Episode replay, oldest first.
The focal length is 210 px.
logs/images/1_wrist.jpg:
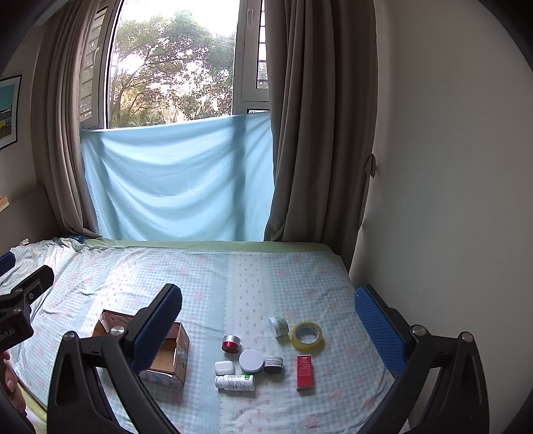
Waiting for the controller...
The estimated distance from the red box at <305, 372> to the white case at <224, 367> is 22 cm.
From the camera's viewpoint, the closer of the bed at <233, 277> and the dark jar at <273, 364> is the dark jar.
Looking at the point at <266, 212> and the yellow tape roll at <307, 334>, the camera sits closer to the yellow tape roll at <307, 334>.
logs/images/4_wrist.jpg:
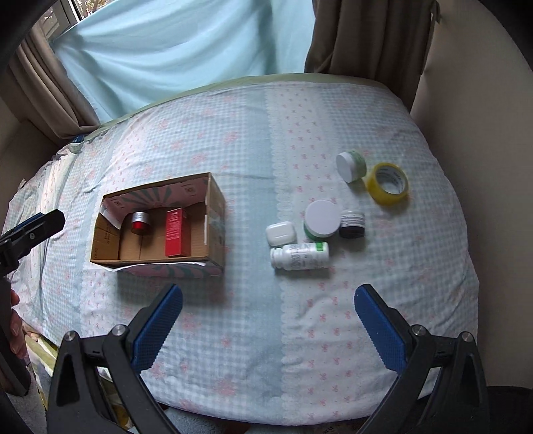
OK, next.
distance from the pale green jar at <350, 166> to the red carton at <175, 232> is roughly 37 cm
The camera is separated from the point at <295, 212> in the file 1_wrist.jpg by 93 cm.
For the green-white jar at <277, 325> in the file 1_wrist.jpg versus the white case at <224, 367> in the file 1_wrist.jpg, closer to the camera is the white case.
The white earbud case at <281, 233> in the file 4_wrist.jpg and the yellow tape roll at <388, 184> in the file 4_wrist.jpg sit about 27 cm from each other.
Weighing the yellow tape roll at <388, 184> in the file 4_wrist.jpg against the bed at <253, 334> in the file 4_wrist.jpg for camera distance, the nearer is the bed.
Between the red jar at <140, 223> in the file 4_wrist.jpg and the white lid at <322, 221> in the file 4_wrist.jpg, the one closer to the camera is the white lid.
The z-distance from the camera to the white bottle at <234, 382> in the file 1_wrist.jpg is 40 cm.
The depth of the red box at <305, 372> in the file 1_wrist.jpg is 43 cm.
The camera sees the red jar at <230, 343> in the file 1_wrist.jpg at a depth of 50 cm.
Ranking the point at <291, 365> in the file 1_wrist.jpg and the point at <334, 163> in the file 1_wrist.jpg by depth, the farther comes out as the point at <334, 163> in the file 1_wrist.jpg.
